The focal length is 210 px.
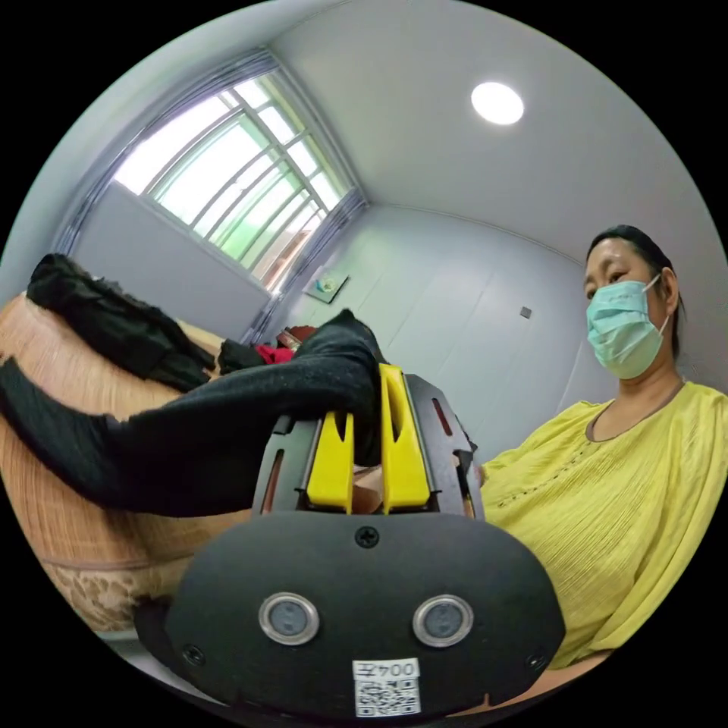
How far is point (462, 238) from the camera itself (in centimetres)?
237.4

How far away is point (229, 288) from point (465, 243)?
3.183 metres

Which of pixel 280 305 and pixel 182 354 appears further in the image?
pixel 280 305

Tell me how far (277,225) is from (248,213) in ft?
1.643

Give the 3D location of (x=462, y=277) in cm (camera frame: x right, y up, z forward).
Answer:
(117.2, 111.0, 226.3)

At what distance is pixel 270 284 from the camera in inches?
118.30

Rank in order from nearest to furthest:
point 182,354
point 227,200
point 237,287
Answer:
point 182,354 → point 227,200 → point 237,287

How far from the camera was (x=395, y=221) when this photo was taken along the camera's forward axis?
2.817 m

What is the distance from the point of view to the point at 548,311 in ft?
5.946

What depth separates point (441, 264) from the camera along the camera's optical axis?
2.399 m

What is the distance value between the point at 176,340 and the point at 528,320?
2.953 meters

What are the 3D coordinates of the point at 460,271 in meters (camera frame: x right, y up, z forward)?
(1.166, 1.214, 2.290)

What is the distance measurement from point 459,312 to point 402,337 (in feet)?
2.321

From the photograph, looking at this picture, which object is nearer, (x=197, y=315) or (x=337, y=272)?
(x=197, y=315)

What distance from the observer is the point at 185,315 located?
2.044 m

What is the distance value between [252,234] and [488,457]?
391.8cm

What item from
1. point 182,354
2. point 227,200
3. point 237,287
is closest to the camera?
point 182,354

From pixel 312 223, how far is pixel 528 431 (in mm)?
4061

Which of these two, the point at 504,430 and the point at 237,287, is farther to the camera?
the point at 237,287

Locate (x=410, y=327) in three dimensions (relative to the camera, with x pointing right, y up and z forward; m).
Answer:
(0.519, 0.496, 2.375)

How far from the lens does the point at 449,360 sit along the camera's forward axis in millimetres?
2131

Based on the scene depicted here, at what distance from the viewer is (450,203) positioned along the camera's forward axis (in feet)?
7.545

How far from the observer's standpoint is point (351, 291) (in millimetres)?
2817
